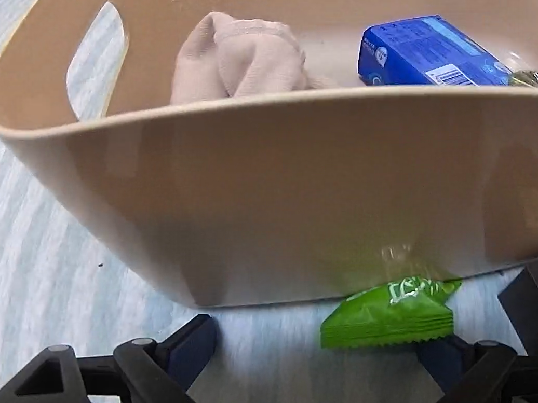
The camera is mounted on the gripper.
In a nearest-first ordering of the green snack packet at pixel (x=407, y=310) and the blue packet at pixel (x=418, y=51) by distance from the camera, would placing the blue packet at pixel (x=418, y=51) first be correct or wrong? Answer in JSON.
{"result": "wrong"}

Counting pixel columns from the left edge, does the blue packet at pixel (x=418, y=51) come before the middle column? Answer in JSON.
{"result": "no"}

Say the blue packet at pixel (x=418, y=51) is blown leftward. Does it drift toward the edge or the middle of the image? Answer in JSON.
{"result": "the middle"}

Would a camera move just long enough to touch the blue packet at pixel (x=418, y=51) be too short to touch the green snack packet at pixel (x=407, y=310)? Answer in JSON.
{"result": "no"}

